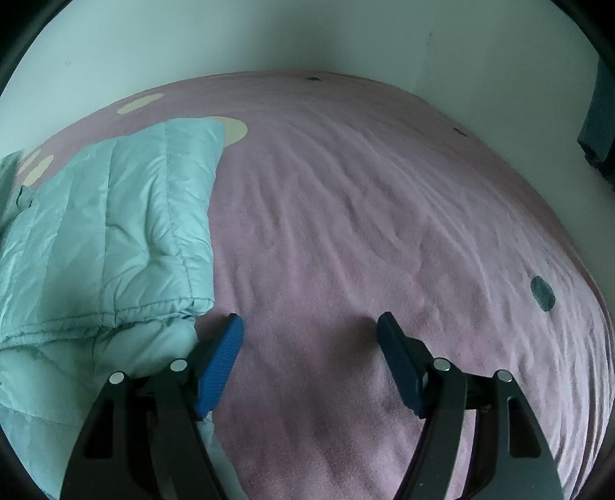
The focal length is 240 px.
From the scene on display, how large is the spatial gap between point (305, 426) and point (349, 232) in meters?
0.119

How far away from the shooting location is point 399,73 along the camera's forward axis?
1.635 ft

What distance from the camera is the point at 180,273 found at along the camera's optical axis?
91mm

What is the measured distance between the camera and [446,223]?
0.568 ft

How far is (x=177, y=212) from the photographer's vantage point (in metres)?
0.105

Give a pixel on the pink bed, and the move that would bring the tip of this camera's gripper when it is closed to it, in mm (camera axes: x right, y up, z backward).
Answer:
(346,192), offset (29, 89, -51)

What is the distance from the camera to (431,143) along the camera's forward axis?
10.90 inches

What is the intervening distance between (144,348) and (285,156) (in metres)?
0.188

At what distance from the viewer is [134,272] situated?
0.289 ft

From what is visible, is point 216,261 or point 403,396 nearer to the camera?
point 403,396

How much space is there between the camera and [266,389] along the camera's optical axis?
0.094 meters

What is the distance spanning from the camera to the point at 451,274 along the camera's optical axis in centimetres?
14.2

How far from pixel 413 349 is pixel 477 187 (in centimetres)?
24.9

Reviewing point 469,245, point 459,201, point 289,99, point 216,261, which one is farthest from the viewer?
point 289,99

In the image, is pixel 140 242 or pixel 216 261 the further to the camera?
pixel 216 261

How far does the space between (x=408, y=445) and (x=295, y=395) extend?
6.2 cm

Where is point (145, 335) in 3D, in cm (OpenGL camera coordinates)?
(-7.0, -3.3, -8.1)

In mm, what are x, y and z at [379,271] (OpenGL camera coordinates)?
(43, -8, -138)
